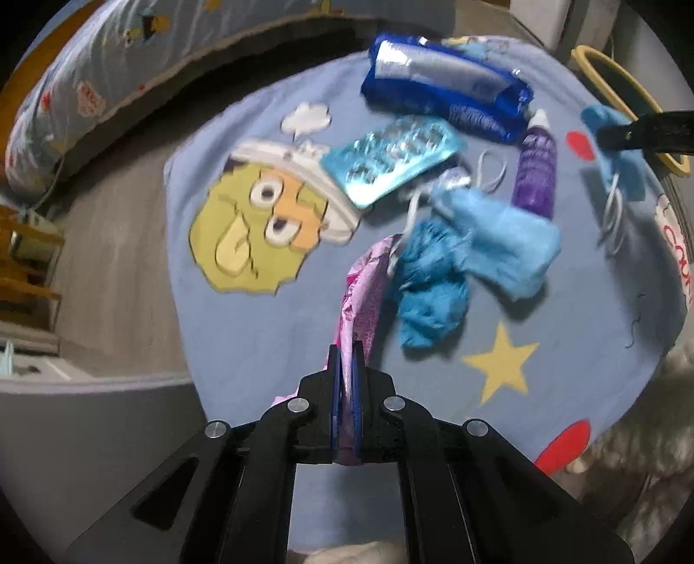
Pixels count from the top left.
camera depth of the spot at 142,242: 20 in
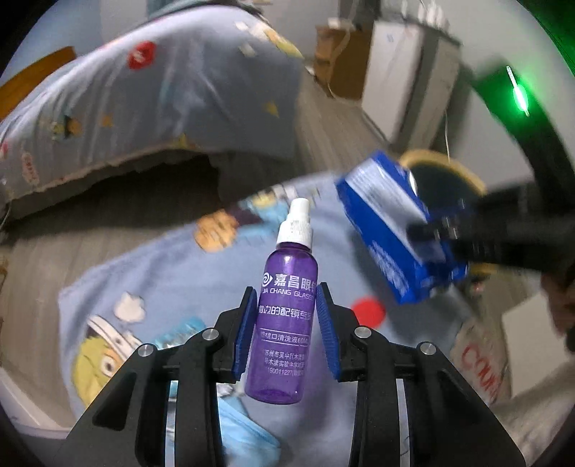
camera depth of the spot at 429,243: 6 in
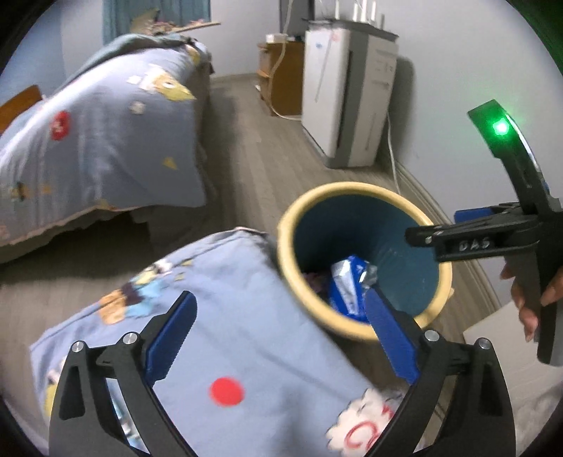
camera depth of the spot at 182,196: 18 in
